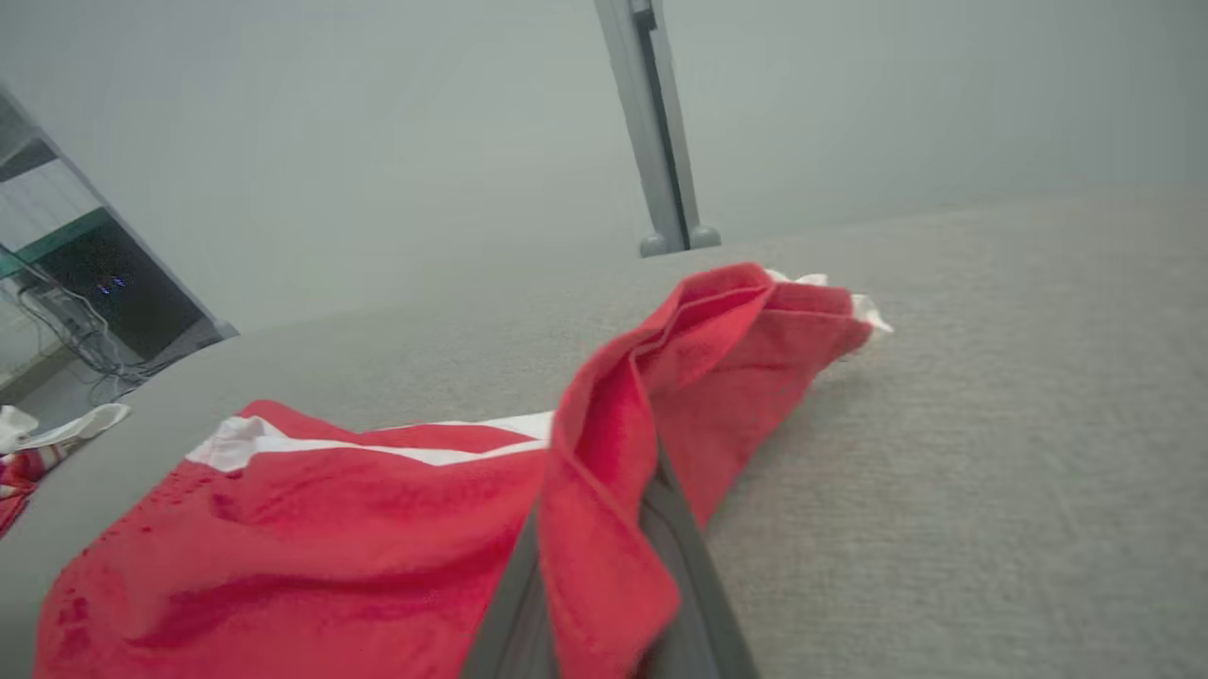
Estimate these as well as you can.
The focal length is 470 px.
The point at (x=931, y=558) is 0 mm above the table.
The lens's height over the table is 138 mm.
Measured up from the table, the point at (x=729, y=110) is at 23 mm.
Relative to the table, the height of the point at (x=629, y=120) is 38 mm.
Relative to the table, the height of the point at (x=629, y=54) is 105 mm.
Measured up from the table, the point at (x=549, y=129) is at 52 mm.
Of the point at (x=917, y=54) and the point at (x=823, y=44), the point at (x=917, y=54) is lower.
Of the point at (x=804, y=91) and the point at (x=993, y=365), the point at (x=804, y=91) is higher.
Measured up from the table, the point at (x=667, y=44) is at 103 mm.
